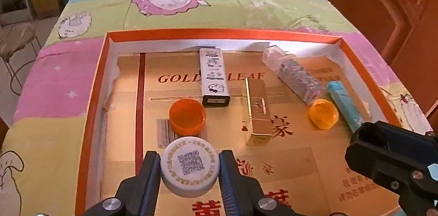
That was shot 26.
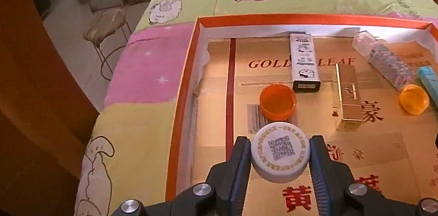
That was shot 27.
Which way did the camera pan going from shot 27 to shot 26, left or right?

Right.

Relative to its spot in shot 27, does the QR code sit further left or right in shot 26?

Left.

